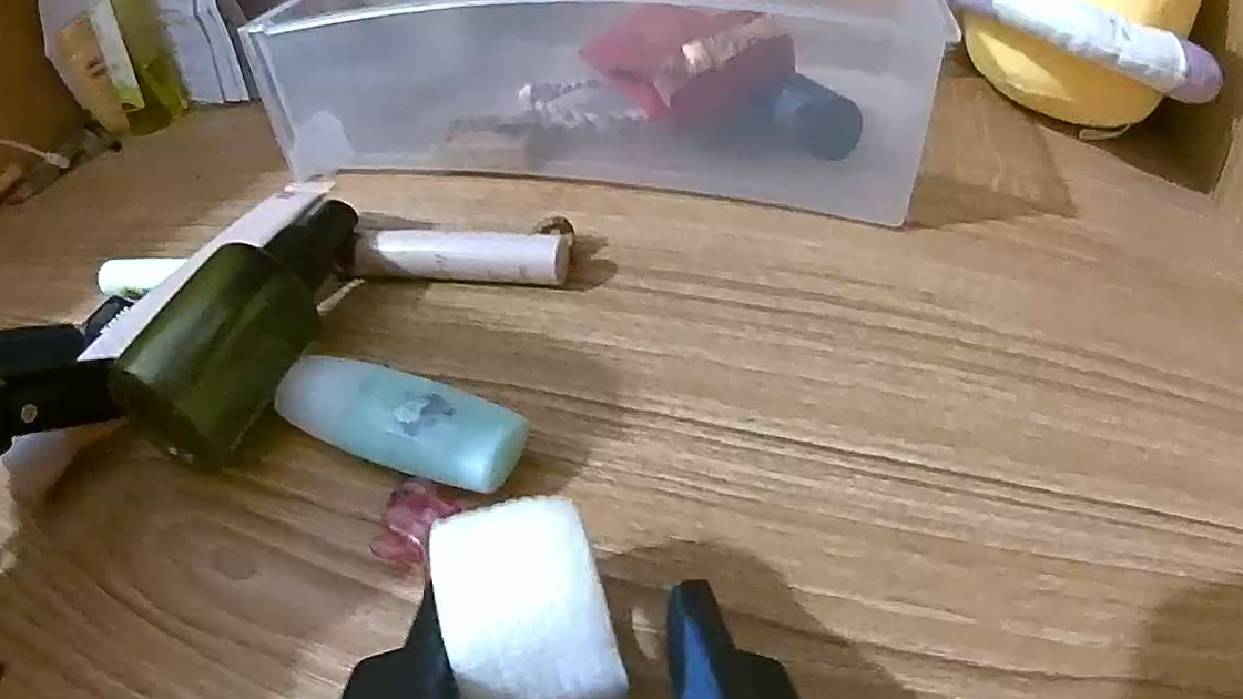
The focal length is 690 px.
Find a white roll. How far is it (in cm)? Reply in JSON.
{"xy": [526, 613], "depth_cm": 10.0}
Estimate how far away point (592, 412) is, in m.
0.171
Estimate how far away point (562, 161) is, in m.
0.237
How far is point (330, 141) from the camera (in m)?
0.262
